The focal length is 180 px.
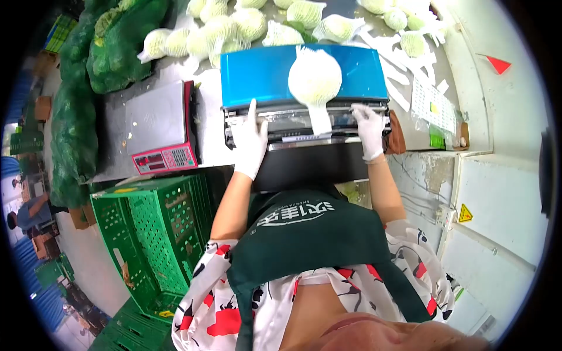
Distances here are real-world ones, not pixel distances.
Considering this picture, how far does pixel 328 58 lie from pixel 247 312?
483 mm

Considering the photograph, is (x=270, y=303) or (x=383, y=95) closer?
(x=270, y=303)

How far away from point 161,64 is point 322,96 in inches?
27.31

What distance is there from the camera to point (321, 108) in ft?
1.319

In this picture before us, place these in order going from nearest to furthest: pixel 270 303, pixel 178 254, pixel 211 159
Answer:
pixel 270 303
pixel 178 254
pixel 211 159

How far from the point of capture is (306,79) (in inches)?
13.17

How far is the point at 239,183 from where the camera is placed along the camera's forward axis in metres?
0.395

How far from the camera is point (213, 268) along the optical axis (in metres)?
0.250

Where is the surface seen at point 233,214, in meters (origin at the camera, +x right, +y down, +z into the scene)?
(-0.098, 0.089, 0.387)

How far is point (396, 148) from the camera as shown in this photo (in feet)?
1.943

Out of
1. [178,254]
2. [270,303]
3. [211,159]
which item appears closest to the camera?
[270,303]

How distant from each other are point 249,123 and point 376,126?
30.0cm

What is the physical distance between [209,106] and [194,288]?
58.5 cm

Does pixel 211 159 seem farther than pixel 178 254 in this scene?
Yes

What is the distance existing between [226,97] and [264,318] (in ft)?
1.585

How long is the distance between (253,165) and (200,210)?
33.9 centimetres

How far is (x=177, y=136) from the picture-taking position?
0.500 metres

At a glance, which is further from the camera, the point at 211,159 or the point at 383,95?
the point at 211,159

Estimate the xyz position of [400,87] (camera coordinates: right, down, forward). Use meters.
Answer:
(0.521, -0.368, 0.566)

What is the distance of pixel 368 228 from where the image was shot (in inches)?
9.65

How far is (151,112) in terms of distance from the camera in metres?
0.483

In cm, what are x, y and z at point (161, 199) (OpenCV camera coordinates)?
(-29.0, 6.4, 38.2)

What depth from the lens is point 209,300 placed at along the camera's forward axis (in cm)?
19.1
